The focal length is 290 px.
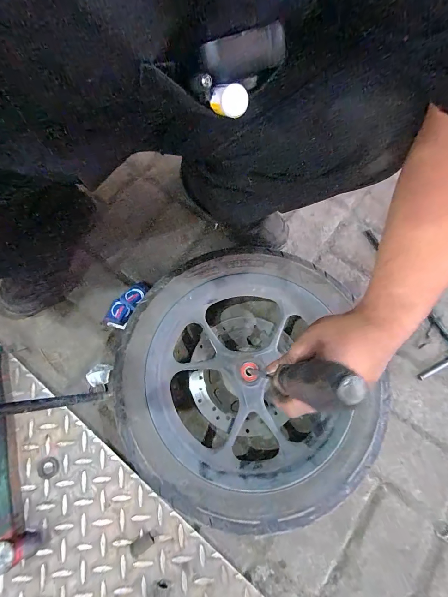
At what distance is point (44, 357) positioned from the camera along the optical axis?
1.832 ft

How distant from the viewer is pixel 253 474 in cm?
42.8

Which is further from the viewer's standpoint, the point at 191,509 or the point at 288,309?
the point at 288,309

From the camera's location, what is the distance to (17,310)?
53.1cm

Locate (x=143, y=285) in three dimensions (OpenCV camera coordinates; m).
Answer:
(-0.166, -0.027, 0.598)

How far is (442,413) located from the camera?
53.1cm

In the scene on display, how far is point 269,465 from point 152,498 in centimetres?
20.4

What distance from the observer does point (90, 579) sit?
1.449ft

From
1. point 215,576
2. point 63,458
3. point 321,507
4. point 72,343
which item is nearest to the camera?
point 321,507

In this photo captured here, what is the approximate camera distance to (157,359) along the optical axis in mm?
474

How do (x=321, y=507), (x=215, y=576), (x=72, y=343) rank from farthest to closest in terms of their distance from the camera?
1. (x=72, y=343)
2. (x=215, y=576)
3. (x=321, y=507)

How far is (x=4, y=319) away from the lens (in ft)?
1.879

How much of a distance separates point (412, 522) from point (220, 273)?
516 millimetres

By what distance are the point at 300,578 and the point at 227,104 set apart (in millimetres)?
632

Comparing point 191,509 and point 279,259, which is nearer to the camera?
point 191,509

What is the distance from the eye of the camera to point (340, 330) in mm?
273

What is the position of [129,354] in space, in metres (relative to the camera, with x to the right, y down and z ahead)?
(-0.149, 0.088, 0.458)

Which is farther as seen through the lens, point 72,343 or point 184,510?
point 72,343

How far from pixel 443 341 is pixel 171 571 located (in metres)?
0.621

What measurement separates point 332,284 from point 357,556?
0.435 meters

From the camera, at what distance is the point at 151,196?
66.0 centimetres

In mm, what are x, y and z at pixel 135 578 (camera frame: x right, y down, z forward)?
(-135, 427, 443)

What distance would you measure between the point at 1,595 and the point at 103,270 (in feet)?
1.770
